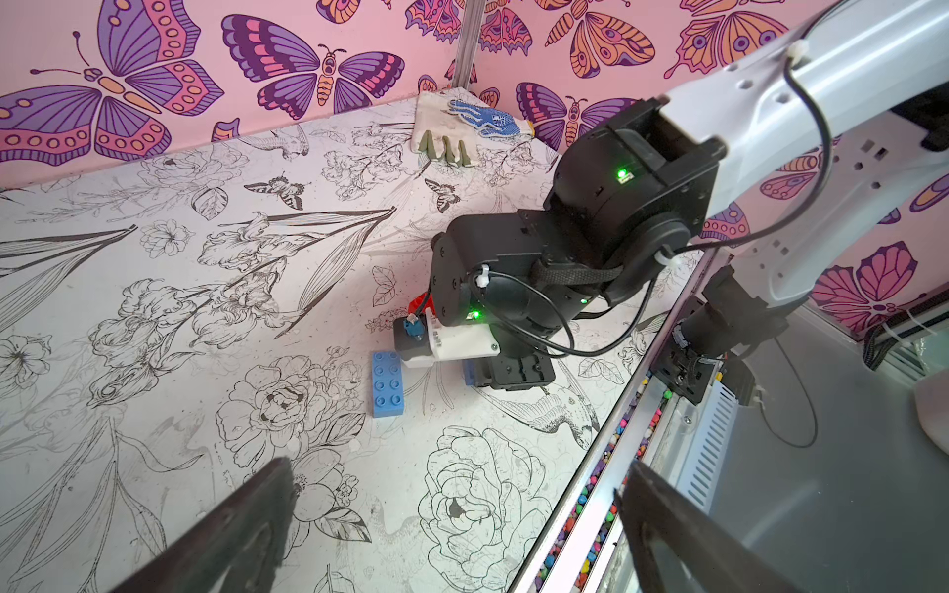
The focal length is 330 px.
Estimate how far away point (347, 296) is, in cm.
43.4
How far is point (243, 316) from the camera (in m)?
0.388
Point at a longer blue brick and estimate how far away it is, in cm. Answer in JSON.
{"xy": [386, 382], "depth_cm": 35.7}
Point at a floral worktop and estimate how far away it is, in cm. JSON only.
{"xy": [154, 359], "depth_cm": 34.0}
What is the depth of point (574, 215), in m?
0.221
